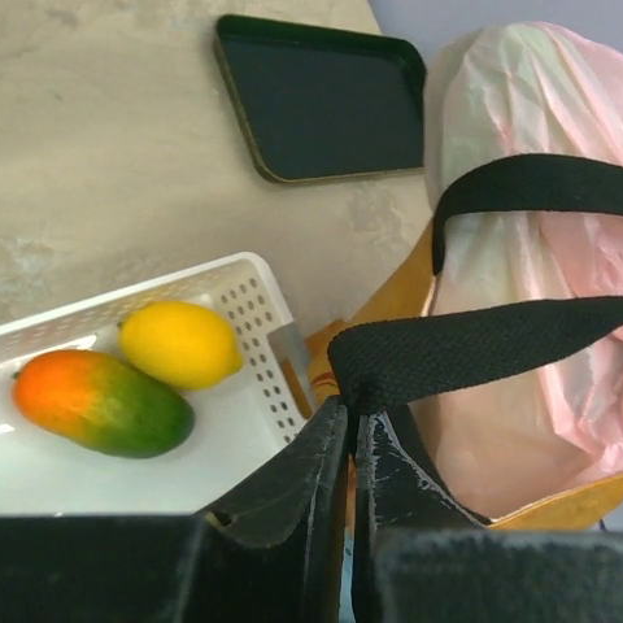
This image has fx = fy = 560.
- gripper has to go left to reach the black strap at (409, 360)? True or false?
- false
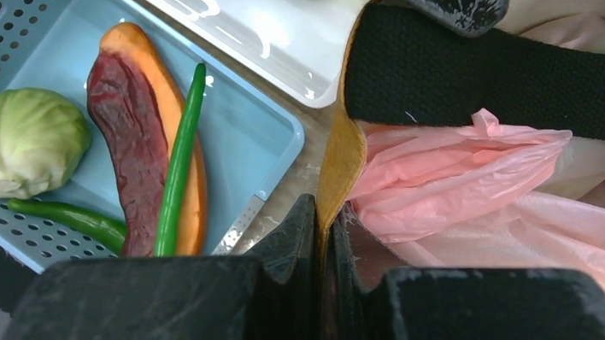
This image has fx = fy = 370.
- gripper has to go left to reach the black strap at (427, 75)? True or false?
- false
